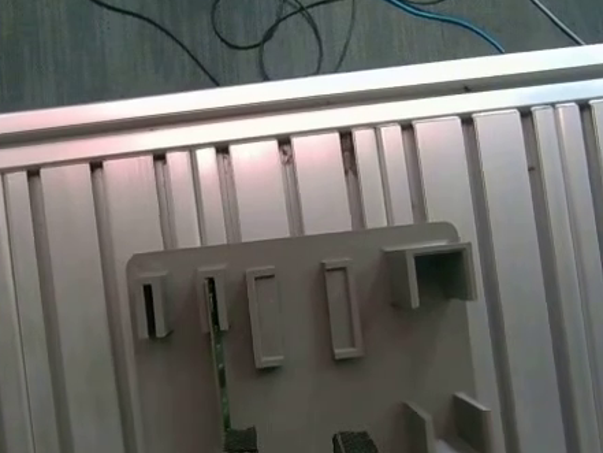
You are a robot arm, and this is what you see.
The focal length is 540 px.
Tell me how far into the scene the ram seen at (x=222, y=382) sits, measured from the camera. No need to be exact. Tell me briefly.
Approximately 32 centimetres.
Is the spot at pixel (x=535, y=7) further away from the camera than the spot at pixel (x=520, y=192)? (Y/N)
Y
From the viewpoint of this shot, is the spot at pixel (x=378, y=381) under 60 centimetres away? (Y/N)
Y
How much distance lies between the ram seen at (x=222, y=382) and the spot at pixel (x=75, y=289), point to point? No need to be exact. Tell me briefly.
About 11 centimetres.
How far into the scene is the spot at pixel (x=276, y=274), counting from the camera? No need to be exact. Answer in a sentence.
The spot at pixel (x=276, y=274) sits about 33 centimetres away.
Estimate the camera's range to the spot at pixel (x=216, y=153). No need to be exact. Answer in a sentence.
Its depth is about 34 centimetres.
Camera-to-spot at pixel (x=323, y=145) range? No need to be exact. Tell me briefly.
35 centimetres from the camera.
